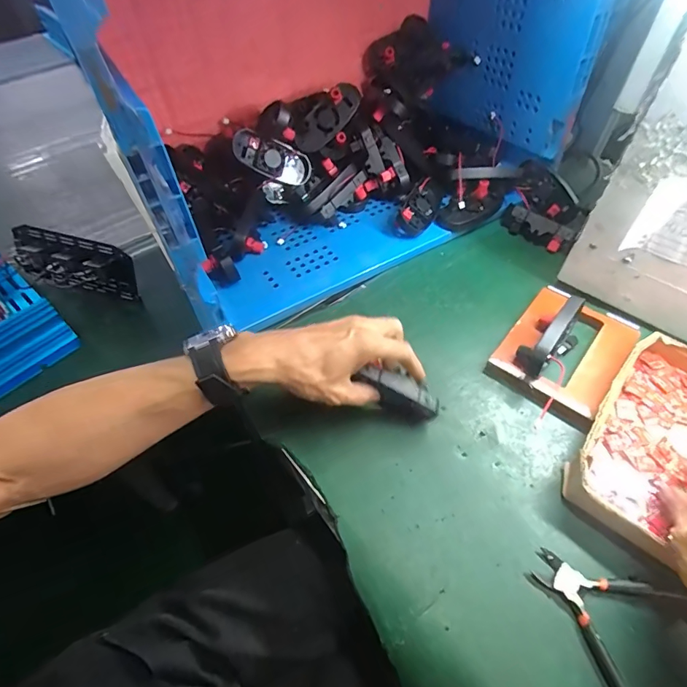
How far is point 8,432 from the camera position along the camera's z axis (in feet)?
1.13

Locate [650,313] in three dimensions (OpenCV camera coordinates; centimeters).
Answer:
(36.7, -3.5, 51.3)

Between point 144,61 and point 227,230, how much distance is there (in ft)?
0.92

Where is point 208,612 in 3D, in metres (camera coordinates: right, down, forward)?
(-0.139, 0.279, 0.445)

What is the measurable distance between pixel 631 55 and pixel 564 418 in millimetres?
524

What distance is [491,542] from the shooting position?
0.39 metres

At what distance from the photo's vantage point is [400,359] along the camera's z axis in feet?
1.34

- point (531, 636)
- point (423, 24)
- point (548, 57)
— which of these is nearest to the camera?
point (531, 636)

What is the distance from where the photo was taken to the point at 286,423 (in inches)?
18.14

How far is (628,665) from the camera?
32.8cm

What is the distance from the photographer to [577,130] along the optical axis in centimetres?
69.2

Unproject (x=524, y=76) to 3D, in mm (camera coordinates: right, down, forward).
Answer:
(259, -380, 612)

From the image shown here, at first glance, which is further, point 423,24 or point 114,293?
point 423,24

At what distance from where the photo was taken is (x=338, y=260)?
24.03 inches

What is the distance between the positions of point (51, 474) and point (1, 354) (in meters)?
0.22

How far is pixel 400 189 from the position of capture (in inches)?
26.13

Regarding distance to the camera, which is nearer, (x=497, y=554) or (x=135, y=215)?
(x=497, y=554)

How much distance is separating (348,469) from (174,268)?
0.889 feet

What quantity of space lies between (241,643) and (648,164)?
614 millimetres

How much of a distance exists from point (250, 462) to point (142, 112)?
2.542 feet

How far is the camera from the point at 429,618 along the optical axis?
357mm

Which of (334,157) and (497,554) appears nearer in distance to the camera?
(497,554)

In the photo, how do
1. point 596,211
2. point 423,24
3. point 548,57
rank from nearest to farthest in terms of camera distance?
point 596,211 < point 548,57 < point 423,24
